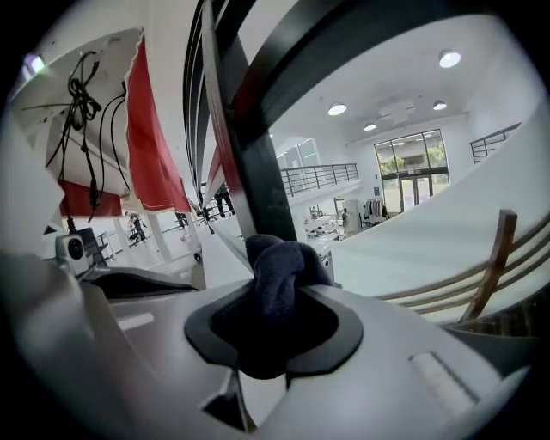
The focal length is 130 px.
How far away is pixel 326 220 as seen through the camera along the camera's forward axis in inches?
187.12

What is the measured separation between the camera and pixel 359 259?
154.5 centimetres

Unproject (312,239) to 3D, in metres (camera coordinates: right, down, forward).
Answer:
(1.157, 0.771, 4.255)

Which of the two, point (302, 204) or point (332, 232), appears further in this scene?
point (332, 232)

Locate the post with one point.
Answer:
(257, 171)

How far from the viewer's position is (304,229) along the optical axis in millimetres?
3811

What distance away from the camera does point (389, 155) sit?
466.0 centimetres

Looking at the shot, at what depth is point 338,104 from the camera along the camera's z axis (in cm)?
231.2

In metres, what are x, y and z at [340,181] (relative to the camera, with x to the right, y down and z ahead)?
(2.739, -1.526, 5.247)

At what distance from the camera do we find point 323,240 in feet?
14.455

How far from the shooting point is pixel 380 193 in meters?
5.456

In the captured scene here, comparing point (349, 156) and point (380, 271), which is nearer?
point (380, 271)

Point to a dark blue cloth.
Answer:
[279, 276]

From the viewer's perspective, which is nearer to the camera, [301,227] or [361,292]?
[361,292]

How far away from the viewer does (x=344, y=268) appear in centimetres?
180.4

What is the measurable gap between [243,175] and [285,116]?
176.91 inches

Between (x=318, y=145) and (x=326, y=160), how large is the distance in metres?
0.716

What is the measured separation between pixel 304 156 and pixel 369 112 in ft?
11.321

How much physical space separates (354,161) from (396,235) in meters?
6.349
